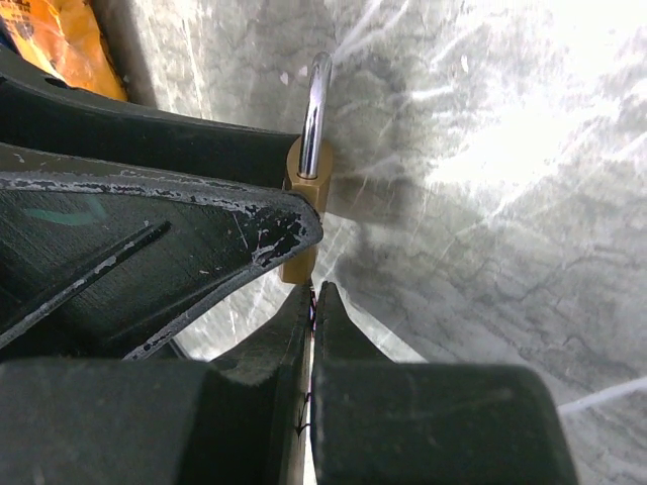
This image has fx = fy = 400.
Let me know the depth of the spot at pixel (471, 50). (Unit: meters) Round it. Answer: 0.08 m.
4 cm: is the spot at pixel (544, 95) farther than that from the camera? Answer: Yes.
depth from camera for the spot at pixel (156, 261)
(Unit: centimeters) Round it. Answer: 10 cm.
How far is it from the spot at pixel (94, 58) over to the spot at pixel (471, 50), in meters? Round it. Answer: 0.21 m.
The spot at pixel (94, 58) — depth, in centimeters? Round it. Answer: 21 cm.
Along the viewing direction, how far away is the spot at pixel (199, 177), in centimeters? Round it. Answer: 9 cm.
